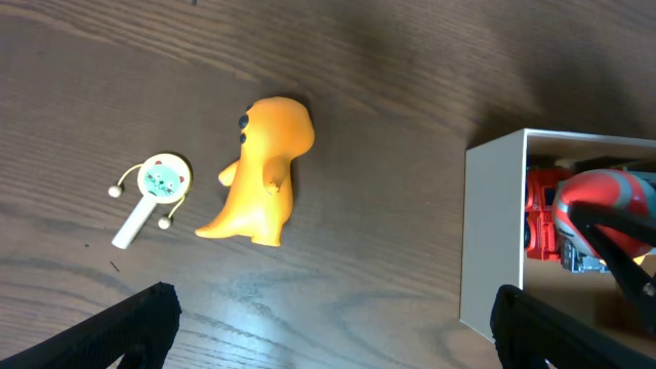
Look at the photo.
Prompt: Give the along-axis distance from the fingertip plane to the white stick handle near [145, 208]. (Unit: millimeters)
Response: ~212 mm

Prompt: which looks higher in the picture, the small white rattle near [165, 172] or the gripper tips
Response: The small white rattle near [165, 172]

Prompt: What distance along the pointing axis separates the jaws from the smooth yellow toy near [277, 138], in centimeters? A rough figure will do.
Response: ~21 cm

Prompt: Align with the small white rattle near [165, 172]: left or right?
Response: Left

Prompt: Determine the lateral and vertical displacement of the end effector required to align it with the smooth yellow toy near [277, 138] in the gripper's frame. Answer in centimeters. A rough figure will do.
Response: 5 cm to the left, 2 cm down

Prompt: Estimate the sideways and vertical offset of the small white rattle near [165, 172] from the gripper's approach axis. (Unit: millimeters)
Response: 166 mm to the left, 64 mm down

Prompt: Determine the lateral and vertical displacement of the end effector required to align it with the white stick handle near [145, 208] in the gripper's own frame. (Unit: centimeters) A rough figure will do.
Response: 18 cm to the left, 9 cm down

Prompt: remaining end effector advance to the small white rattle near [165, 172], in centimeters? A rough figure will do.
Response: ~23 cm

